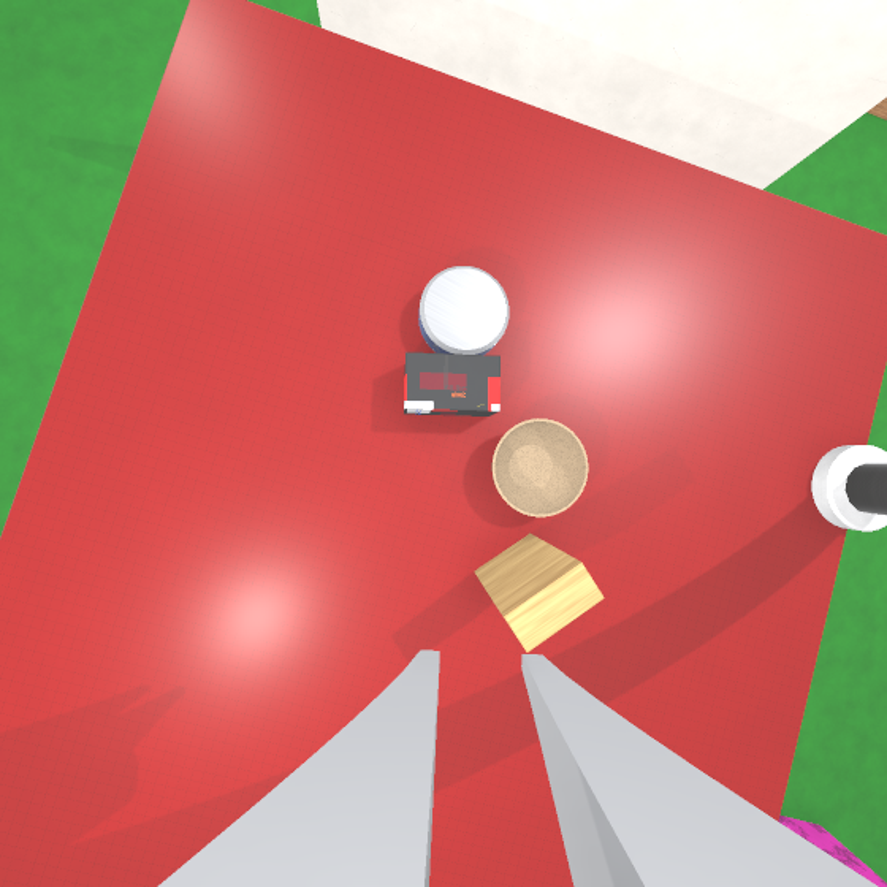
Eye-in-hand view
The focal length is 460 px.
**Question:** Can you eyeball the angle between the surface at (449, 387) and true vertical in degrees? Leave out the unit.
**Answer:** 90

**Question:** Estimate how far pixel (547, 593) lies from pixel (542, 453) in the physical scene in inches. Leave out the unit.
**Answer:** 7

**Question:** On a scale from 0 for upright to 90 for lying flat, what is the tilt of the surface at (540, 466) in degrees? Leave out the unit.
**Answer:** 90

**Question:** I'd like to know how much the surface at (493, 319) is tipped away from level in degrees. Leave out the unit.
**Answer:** 0

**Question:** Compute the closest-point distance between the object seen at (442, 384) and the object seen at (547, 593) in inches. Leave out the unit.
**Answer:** 5

